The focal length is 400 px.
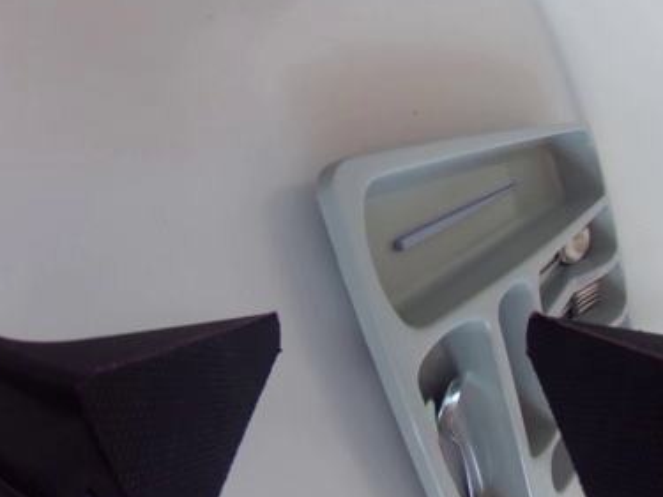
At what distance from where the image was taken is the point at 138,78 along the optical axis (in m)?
0.14

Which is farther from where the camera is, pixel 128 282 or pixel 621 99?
pixel 621 99

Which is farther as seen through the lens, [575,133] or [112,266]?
[575,133]

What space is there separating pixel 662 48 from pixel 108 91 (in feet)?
2.32

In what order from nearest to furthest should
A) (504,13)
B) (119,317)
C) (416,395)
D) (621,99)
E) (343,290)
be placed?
(119,317)
(416,395)
(343,290)
(504,13)
(621,99)

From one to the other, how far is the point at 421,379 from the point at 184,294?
0.432 ft

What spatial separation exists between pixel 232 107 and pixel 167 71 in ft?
0.12

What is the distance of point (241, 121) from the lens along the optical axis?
17.5 centimetres

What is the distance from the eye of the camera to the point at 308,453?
0.17 m

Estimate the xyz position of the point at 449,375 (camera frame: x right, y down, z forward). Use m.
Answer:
(0.067, 0.075, 0.220)

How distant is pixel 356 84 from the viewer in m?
0.22

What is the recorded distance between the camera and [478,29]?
345mm

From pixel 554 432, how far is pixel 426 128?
236 mm

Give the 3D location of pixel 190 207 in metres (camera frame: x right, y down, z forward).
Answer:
(-0.058, -0.015, 0.156)

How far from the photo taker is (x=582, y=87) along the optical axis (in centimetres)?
54.0

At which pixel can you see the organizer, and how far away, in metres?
(366, 269), 0.165 metres

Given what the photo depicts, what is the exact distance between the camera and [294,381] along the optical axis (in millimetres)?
174

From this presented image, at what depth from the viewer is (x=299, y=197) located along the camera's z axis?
191 mm
